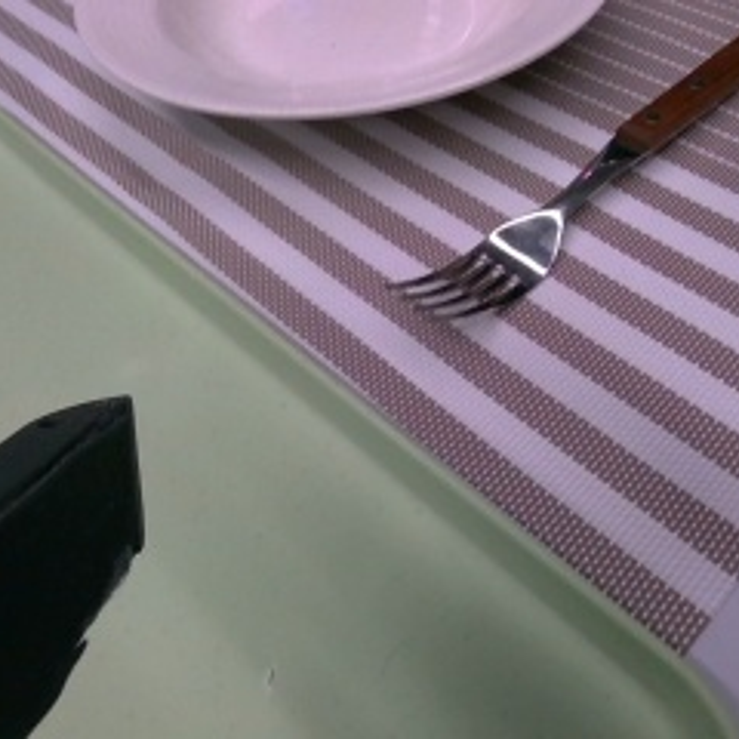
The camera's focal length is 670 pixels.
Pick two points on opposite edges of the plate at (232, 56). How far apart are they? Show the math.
Physical size ≈ 14.6 cm
Edges: (100, 60), (531, 60)
Apparent size = 531 - 100 = 431 px
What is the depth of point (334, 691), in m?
0.14
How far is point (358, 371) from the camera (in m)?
0.19
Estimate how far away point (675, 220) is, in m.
0.21
